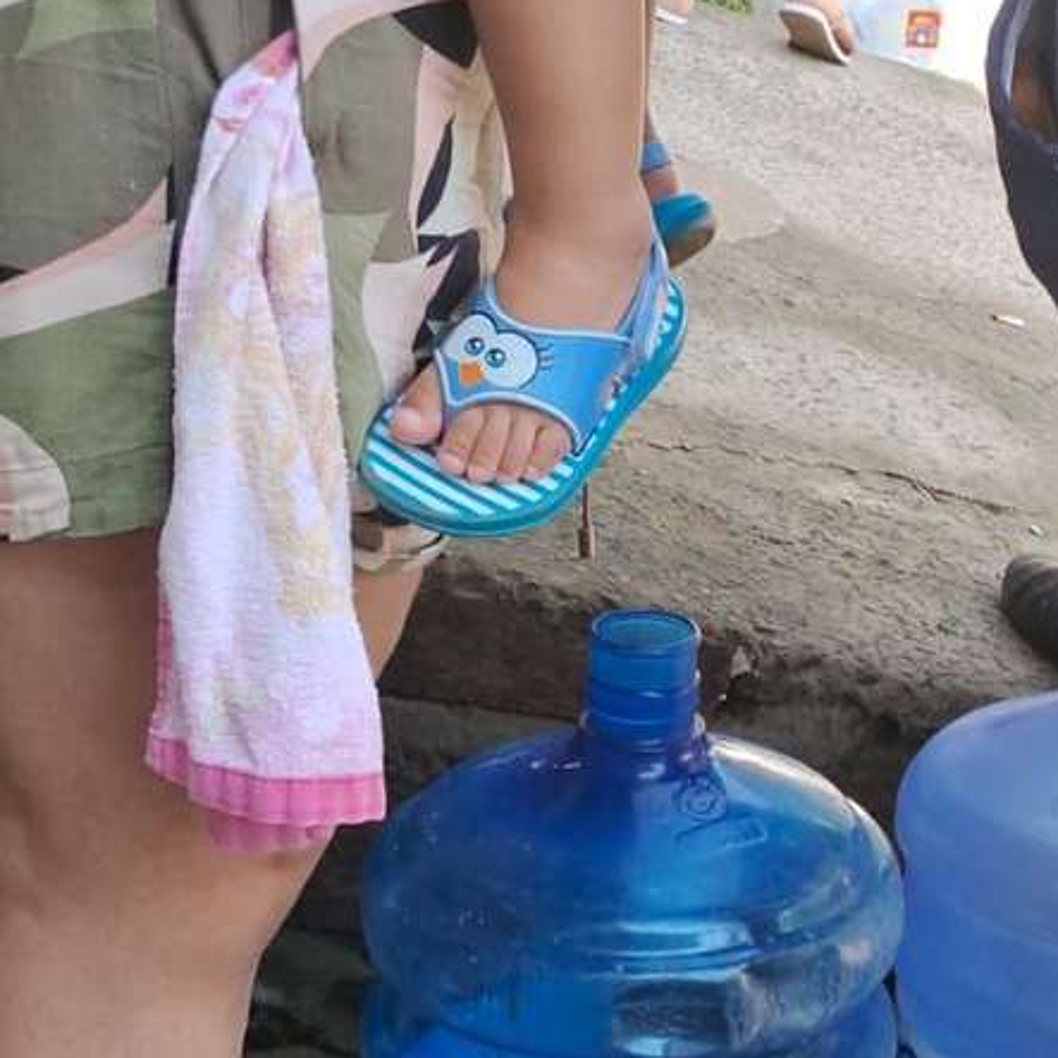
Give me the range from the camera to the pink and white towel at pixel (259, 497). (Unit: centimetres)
The camera is 117.7 centimetres from the pink and white towel at pixel (259, 497).
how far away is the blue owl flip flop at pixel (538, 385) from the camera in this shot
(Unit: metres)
About 1.254 metres.
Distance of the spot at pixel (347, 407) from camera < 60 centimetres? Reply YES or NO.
NO
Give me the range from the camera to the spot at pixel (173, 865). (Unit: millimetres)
About 1254 millimetres from the camera.
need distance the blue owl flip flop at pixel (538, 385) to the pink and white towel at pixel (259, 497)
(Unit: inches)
The distance is about 5.1 inches.
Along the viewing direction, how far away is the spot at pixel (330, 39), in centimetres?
118.9 centimetres.
